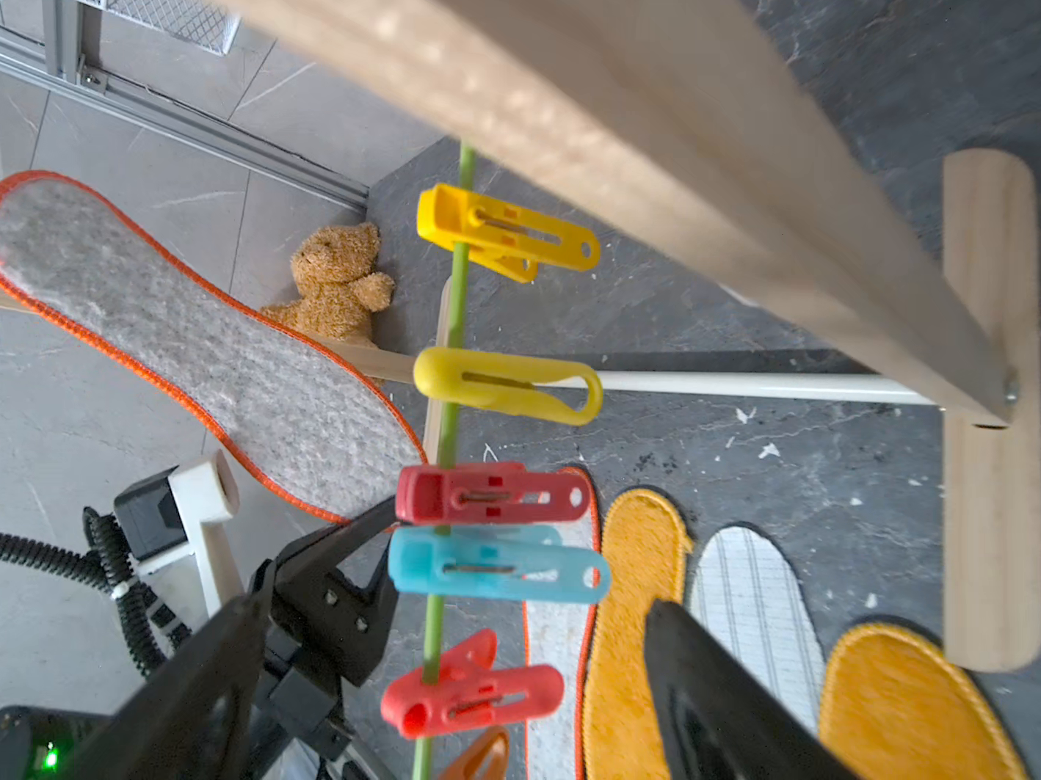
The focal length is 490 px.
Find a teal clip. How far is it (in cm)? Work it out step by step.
Pixel: (478, 561)
Edge pixels: (388, 555), (608, 566)
Size in pixels = √((608 − 388)² + (566 − 555)²) = 220 px
Real size ≈ 5.9 cm
Distance from the camera = focal length × real size / size in pixels = 490 × 5.9 / 220 = 13.1 cm
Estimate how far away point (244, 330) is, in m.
0.26
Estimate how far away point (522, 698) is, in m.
0.14
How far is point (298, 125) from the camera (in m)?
0.71
